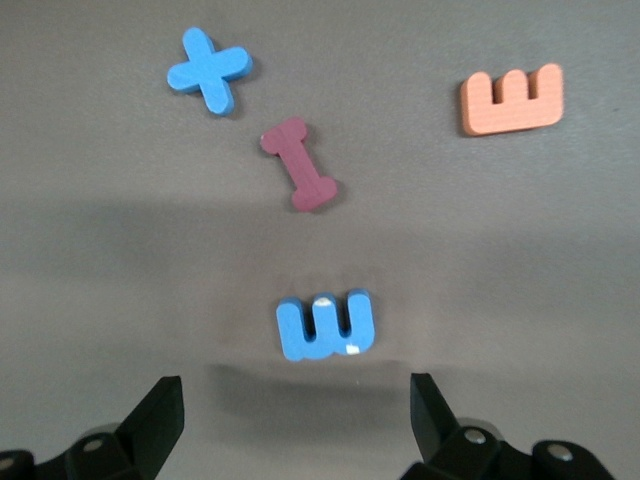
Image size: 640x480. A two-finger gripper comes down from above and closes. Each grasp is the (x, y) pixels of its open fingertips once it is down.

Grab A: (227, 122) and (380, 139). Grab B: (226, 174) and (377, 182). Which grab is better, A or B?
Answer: B

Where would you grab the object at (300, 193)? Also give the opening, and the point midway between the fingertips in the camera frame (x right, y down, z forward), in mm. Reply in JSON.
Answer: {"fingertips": [[258, 199], [344, 129]], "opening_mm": 41, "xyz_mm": [-8, -29, 145]}

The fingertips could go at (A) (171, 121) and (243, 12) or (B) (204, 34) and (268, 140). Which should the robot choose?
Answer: A

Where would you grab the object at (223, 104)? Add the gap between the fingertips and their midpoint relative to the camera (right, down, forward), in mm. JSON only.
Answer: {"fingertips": [[192, 135], [245, 18]], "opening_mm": 46, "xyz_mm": [-38, -60, 142]}

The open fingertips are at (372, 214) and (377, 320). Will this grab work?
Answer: No

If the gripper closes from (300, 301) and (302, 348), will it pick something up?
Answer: No

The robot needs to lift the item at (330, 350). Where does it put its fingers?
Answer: [[308, 239], [330, 402]]

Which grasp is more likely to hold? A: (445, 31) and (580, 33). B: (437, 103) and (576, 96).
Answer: B

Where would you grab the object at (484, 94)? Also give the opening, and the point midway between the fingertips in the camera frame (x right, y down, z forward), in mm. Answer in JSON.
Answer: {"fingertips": [[505, 40], [507, 164]], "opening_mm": 43, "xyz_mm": [66, -49, 137]}

